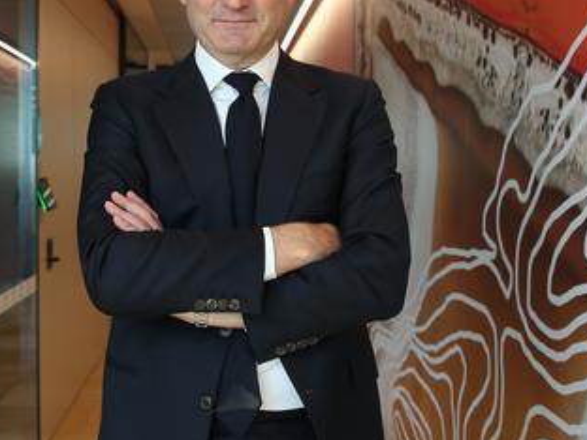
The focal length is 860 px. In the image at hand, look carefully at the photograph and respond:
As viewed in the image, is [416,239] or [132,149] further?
[416,239]

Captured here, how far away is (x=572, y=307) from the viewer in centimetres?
221

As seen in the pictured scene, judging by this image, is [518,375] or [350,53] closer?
[518,375]

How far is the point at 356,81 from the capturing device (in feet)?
5.54

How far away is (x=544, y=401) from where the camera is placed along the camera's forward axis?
241cm

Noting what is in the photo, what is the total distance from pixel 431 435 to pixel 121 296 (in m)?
2.51

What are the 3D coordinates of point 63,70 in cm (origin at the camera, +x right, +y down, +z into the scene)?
(-152, -98, 550)

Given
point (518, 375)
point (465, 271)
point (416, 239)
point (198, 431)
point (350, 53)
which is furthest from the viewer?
point (350, 53)

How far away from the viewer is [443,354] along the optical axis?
3489mm

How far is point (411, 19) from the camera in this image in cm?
394

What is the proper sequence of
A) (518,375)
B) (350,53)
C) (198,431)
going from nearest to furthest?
(198,431)
(518,375)
(350,53)

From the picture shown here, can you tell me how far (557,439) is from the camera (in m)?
2.32

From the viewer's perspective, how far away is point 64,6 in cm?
552

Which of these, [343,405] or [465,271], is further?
[465,271]

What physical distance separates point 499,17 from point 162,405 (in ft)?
6.21

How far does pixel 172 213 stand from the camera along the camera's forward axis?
5.19 ft

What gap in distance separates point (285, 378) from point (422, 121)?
2.41 metres

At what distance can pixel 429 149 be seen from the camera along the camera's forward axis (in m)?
3.66

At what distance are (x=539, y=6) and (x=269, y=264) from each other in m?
1.43

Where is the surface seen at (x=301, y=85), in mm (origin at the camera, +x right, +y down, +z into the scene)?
(14, -256, 1640)

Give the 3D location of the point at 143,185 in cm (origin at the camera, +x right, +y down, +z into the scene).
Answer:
(-29, -7, 162)

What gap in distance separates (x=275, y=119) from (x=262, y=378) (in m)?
0.47

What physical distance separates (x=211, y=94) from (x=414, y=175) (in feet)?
7.93
